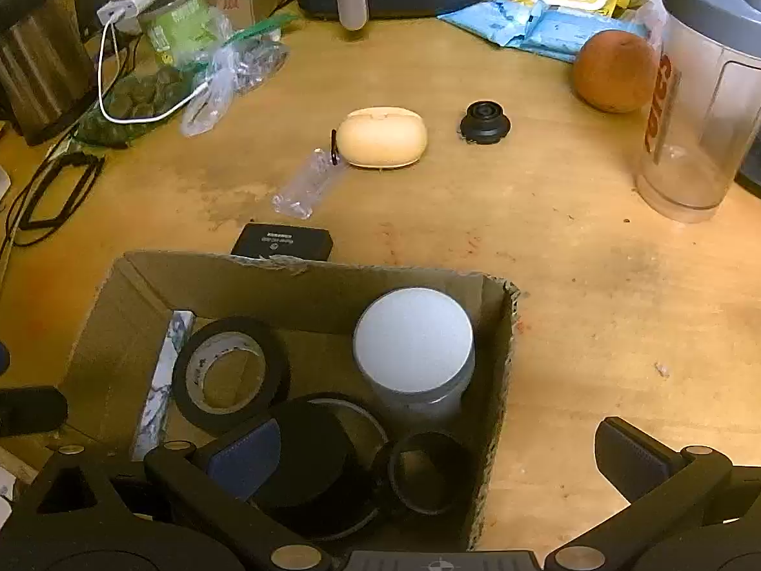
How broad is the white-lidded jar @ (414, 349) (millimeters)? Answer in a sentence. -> A grasp on the white-lidded jar @ (414, 349) requires a jaw opening of about 53 millimeters.
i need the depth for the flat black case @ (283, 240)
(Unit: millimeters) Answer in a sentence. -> The flat black case @ (283, 240) appears at a camera distance of 318 millimeters.
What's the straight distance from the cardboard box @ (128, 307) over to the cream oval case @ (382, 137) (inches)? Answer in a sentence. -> The distance separating the cardboard box @ (128, 307) and the cream oval case @ (382, 137) is roughly 8.4 inches.
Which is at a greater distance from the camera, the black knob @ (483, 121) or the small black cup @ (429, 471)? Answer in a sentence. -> When the black knob @ (483, 121) and the small black cup @ (429, 471) are compared by camera distance, the farther is the black knob.
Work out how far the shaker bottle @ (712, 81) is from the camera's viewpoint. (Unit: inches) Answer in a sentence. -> In this image, the depth of the shaker bottle @ (712, 81) is roughly 8.9 inches.
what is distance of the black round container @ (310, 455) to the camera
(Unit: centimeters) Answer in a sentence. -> The black round container @ (310, 455) has a depth from the camera of 20.4 centimeters.
